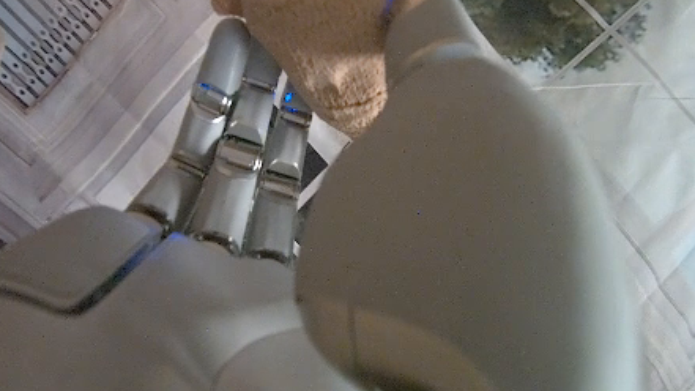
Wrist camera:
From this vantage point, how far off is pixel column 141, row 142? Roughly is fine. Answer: about 12 inches
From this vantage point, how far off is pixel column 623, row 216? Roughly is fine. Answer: about 15 inches
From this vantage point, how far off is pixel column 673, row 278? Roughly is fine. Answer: about 16 inches
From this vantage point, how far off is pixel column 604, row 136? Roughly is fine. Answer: about 15 inches
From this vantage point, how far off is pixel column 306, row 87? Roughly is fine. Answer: about 5 inches
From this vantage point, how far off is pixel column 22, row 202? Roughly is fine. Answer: about 11 inches
